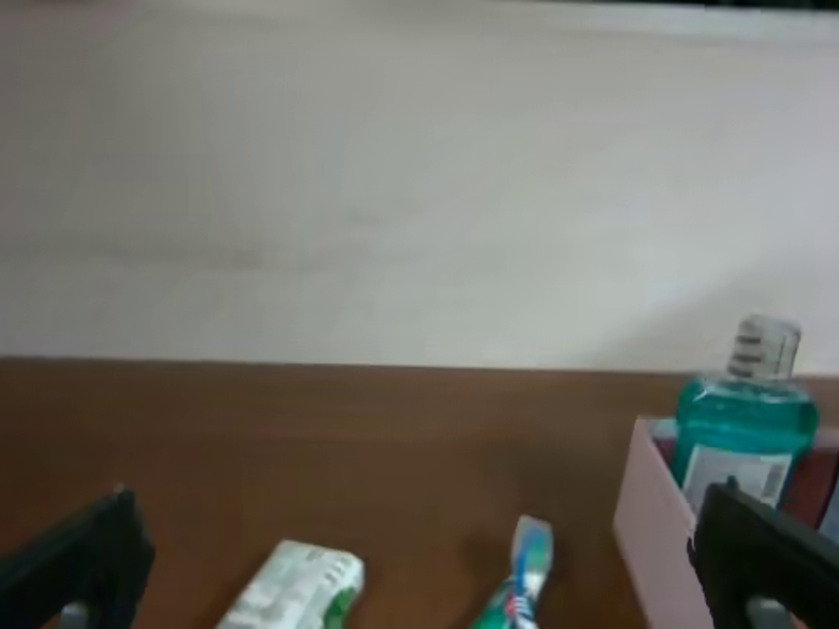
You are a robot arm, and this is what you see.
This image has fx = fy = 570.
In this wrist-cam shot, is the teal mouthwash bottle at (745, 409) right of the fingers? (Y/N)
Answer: Y
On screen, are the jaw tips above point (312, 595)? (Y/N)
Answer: Y
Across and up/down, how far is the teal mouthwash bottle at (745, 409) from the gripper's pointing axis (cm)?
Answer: 18.8 to the right, 12.2 down
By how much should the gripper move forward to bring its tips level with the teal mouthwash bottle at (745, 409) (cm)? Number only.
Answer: 20.2
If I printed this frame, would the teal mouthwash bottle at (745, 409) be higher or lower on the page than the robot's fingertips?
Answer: higher
